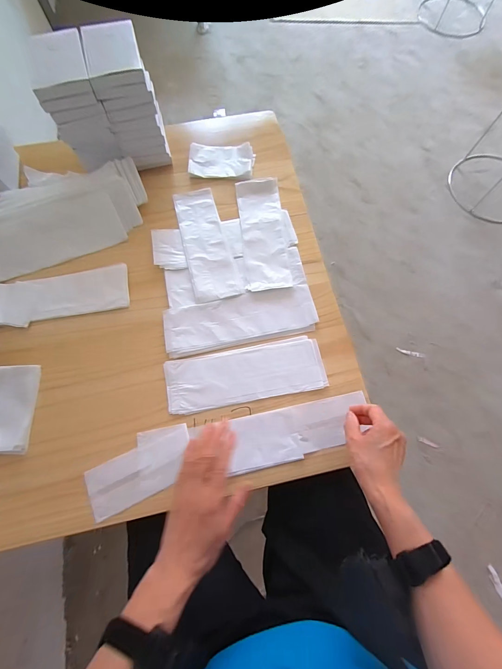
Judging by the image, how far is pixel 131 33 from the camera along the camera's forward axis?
0.498m

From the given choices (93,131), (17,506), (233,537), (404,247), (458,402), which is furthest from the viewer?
(404,247)

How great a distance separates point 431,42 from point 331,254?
3.737 feet

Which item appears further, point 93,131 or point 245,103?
point 245,103

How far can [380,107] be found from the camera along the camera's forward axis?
1.382 metres

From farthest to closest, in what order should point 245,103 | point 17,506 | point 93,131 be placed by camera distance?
point 245,103, point 93,131, point 17,506

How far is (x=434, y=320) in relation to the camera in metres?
1.034

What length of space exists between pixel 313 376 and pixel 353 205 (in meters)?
0.880

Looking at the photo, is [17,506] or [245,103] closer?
[17,506]

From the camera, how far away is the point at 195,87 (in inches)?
51.66

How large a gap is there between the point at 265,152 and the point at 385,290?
644mm

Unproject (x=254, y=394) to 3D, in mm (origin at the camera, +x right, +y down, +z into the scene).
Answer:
(5, 97, 494)

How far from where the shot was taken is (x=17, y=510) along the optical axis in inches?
17.26

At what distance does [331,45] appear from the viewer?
4.511 ft

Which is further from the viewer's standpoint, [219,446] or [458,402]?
[458,402]

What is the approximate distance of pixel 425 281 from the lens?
3.490 feet

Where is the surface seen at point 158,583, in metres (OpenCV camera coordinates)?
(-0.092, 0.249, 0.306)

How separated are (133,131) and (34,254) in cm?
28.3

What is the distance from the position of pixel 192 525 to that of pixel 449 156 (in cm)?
154.0

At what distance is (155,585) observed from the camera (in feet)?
1.001

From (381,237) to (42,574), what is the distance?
4.583 ft

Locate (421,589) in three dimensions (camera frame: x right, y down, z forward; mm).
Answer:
(162, 243, 292)

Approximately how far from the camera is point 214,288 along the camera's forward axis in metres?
0.542
